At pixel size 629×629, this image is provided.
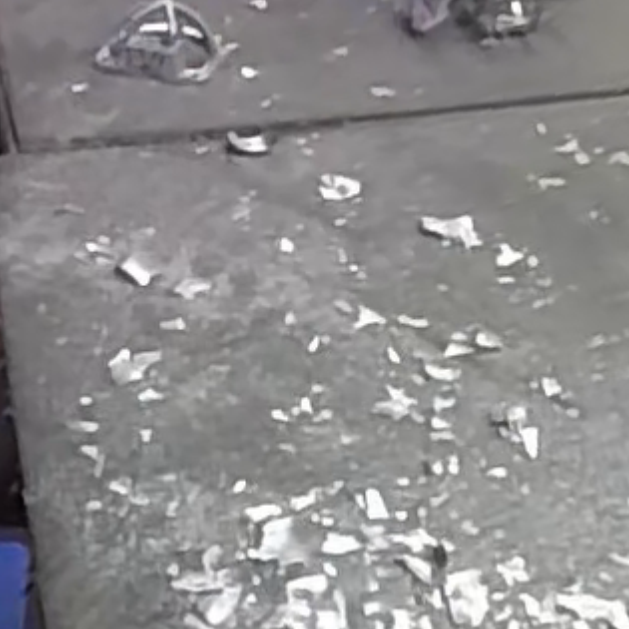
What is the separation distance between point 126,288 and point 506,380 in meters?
0.206

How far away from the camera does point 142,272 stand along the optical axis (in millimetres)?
665

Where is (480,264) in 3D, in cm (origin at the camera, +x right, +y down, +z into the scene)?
(9.5, -2.9, 70.4)

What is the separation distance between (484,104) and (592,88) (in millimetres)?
89

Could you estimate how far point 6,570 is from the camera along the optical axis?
0.979 meters

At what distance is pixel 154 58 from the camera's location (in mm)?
855

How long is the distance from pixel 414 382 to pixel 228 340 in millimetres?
97

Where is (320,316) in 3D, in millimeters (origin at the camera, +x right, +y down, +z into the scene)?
(3, 1, 652)

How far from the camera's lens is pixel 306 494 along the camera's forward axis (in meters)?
0.545

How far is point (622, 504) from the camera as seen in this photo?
561mm

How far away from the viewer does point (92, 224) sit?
27.58 inches

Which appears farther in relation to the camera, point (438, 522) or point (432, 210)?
point (432, 210)

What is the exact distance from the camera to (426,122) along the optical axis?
2.753ft

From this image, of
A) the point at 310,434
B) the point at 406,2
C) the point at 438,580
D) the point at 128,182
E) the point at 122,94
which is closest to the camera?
the point at 438,580

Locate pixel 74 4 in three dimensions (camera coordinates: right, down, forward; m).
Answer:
(-0.198, -0.256, 0.968)

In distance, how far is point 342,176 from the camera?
0.768 meters

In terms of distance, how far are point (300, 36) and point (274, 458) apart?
46.5cm

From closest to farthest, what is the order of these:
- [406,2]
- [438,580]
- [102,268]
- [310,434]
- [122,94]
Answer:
[438,580] < [310,434] < [102,268] < [122,94] < [406,2]

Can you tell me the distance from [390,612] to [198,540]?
0.085 m

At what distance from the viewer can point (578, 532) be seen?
0.545m

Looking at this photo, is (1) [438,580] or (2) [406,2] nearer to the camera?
(1) [438,580]

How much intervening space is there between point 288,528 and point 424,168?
0.338 metres

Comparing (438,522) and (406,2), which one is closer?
(438,522)
